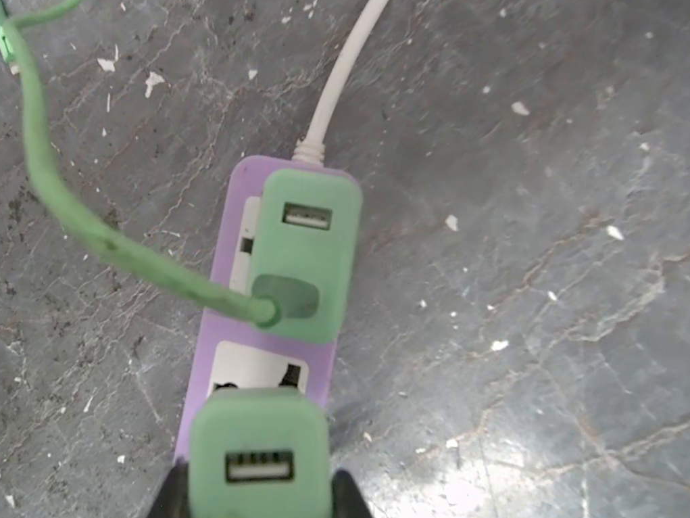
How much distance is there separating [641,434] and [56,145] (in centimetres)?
26.4

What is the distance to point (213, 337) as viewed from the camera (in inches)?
6.28

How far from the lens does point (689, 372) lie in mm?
194

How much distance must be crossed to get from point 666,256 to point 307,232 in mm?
151

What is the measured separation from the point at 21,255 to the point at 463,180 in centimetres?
19.7

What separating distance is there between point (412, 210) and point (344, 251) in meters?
0.084

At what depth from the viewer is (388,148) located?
0.193 meters

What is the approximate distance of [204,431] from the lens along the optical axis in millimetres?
81

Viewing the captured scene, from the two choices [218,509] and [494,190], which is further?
[494,190]

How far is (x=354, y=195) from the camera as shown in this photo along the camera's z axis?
4.54 inches

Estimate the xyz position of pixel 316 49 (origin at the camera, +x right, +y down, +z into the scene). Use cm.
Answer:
(-1.4, -8.5, 19.3)

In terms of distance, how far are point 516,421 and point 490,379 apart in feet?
0.056

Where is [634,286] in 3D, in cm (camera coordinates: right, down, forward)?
(10.6, 0.9, 19.4)

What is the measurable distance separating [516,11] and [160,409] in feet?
0.705

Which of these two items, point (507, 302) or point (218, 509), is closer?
point (218, 509)

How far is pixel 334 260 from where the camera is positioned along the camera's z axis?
0.115 metres

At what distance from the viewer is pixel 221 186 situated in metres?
0.191

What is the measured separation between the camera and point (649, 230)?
19.5cm

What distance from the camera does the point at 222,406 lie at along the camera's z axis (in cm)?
8.3

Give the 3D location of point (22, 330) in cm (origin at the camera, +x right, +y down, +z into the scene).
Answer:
(-14.7, 3.1, 18.7)

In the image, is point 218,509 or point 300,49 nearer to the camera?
point 218,509
